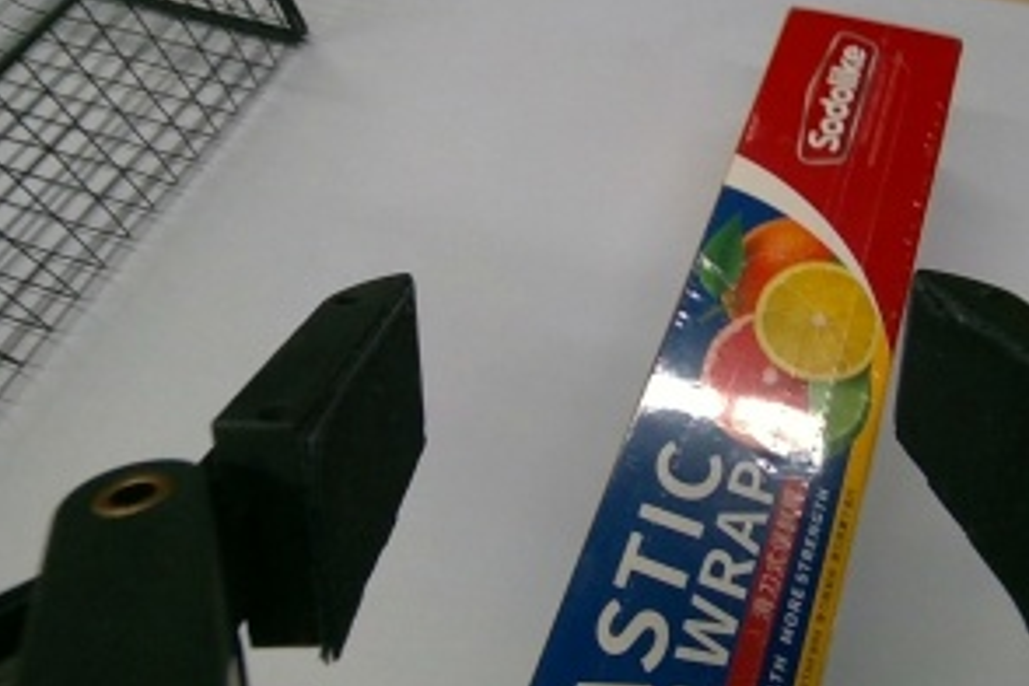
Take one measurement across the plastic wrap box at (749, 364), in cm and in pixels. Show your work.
True size ≈ 5.0 cm
Endpoints: (667, 334), (880, 414)
Size in pixels = √((880 − 667)² + (414 − 334)²) = 228 px
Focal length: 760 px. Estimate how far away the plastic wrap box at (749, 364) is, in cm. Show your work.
Distance = focal length × true size / size in pixels = 760 × 5.0 / 228 = 16.7 cm
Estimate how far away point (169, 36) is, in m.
0.33
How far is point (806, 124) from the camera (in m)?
0.21
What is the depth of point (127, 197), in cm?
28.6
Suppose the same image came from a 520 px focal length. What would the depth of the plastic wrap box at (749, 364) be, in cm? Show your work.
Distance = focal length × true size / size in pixels = 520 × 5.0 / 228 = 11.4 cm
